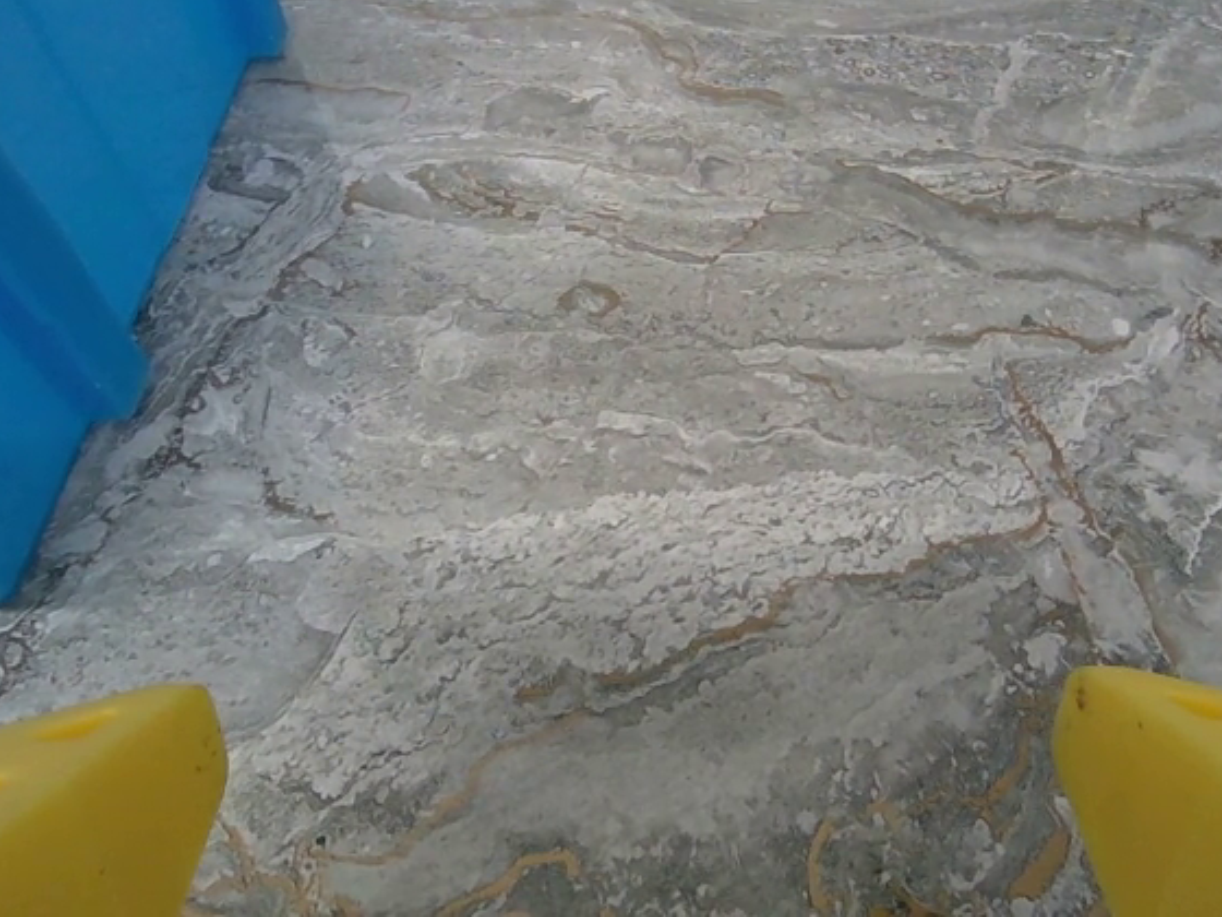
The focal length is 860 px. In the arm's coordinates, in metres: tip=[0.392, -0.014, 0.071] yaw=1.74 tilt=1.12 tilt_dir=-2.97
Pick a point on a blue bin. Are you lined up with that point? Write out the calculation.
Blue bin: pixel (105, 1)
Spot straight below the gripper: (642, 830)
Gap right in the picture ≈ -0.115 m
Gap up in the picture ≈ 0.155 m
Picture right, in the arm's axes = (cos(yaw), sin(yaw)) = (cos(1.74), sin(1.74)) = (-0.168, 0.986)
Picture up, in the arm's axes = (-sin(yaw), cos(yaw)) = (-0.986, -0.168)
Move = gap right × picture right + gap up × picture up = -0.115 × (-0.168, 0.986) + 0.155 × (-0.986, -0.168) = (-0.134, -0.139) m
New position = tip + move = (0.392, -0.014) + (-0.134, -0.139) = (0.258, -0.153) m
Length of the move = √((-0.134)² + (-0.139)²) = 0.193 m
Lined up (within 0.02 m)? 0.193 ≥ 0.02, so no
